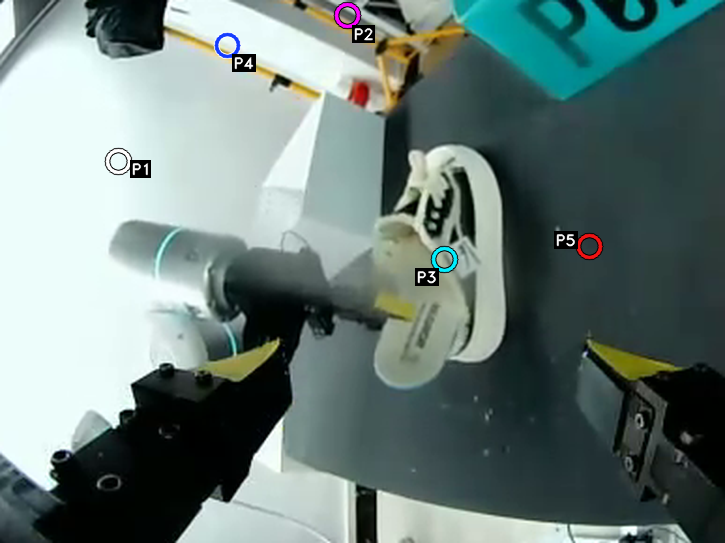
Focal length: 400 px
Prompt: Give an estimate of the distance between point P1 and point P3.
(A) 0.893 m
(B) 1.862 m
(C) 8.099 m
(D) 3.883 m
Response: (B)

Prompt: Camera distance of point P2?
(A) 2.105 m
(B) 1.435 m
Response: (A)

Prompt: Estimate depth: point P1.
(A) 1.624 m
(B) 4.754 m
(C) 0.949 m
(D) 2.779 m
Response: (A)

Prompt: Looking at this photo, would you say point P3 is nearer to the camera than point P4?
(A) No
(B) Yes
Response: (B)

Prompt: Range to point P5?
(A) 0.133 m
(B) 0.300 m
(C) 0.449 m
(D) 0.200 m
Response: (B)

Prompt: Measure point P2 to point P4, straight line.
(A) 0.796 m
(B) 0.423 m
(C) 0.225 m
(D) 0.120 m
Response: (A)

